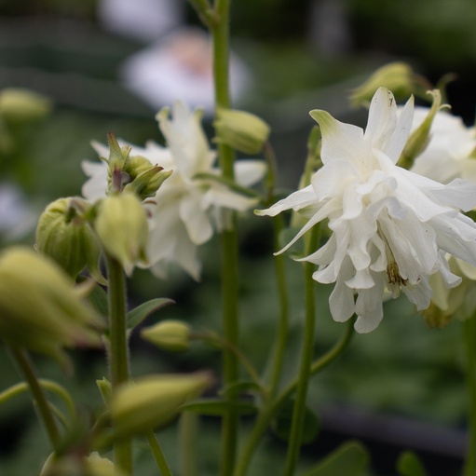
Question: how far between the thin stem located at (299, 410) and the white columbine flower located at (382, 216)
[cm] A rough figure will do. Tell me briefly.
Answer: Around 6 cm.

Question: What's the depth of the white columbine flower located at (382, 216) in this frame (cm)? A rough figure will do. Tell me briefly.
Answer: Depth: 33 cm.

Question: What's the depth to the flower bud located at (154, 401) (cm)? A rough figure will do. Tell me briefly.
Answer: The depth is 28 cm.

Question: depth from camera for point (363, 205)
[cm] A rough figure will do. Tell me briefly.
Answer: Estimated at 33 cm.

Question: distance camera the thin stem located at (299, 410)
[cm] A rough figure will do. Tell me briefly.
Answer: The camera is 36 cm from the thin stem located at (299, 410).

